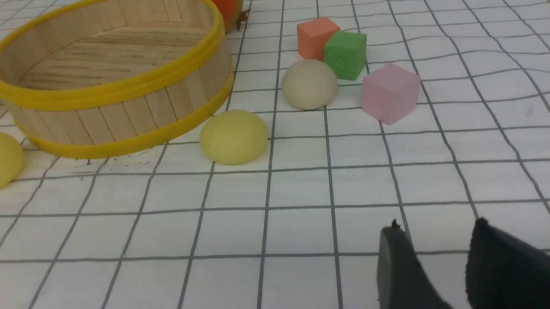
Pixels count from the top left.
[request] Depth-wise, the point at (468, 208) or the beige bun at (310, 84): which comes first? Use a full sentence.
[reply] Measured from the camera, the closer of the point at (468, 208) and the beige bun at (310, 84) is the point at (468, 208).
[request] Depth-wise, the yellow bun at (233, 136) or the point at (527, 229): which comes first? Use a full sentence.
[reply] Measured from the camera, the closer of the yellow bun at (233, 136) and the point at (527, 229) is the point at (527, 229).
[request] Depth-wise, the point at (1, 238) or the point at (110, 65): which comes first? Use a full sentence.
[reply] Measured from the camera, the closer of the point at (1, 238) and the point at (110, 65) is the point at (1, 238).
[request] Depth-wise, the point at (100, 268) or the point at (176, 48): which comes first? Use a full sentence.
[reply] Measured from the camera, the closer of the point at (100, 268) and the point at (176, 48) is the point at (100, 268).
[request] How far is it from the point at (100, 268) over to the yellow bun at (233, 136)? Use a full sentence.
[reply] The distance of the point at (100, 268) from the yellow bun at (233, 136) is about 13.6 cm.
[request] What's the camera depth reading for the point at (224, 225)? Use a full sentence.
[reply] The depth at the point at (224, 225) is 28.4 cm.
